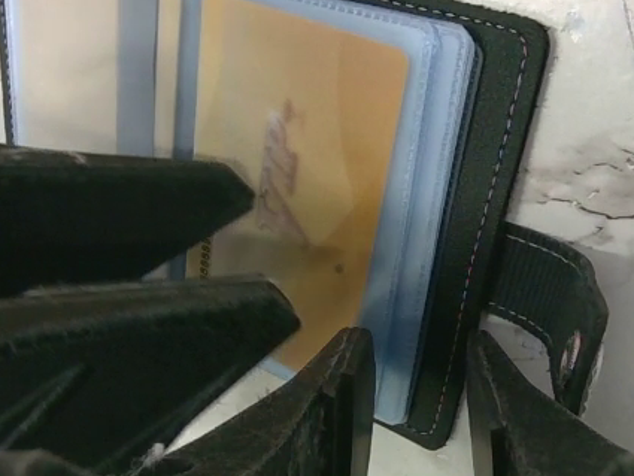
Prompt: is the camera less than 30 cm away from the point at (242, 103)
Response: yes

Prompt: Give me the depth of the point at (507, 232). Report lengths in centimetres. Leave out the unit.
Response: 13.3

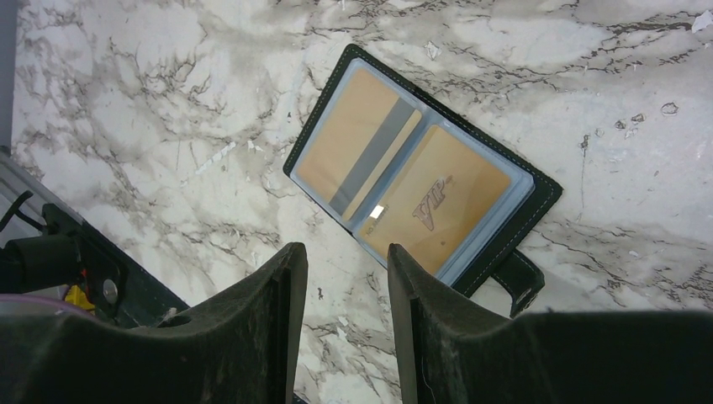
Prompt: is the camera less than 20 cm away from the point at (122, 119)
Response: no

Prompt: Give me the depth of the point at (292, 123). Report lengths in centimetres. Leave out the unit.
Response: 27.3

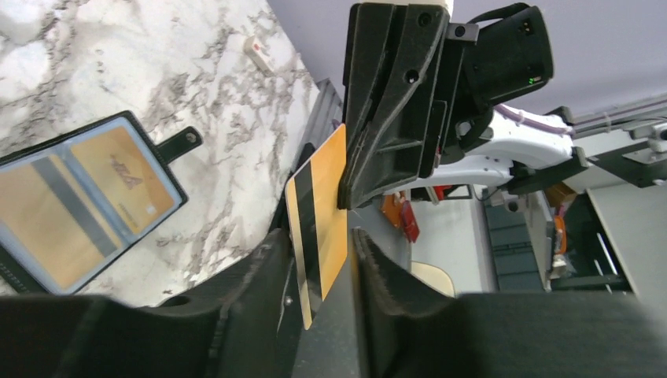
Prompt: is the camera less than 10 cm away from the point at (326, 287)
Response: no

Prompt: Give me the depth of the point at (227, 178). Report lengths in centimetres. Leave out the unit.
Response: 42.4

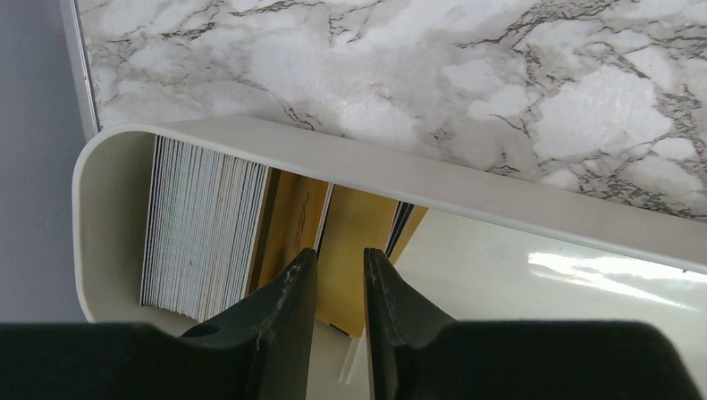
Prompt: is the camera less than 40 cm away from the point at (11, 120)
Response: yes

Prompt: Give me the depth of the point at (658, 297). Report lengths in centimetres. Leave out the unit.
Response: 19.2

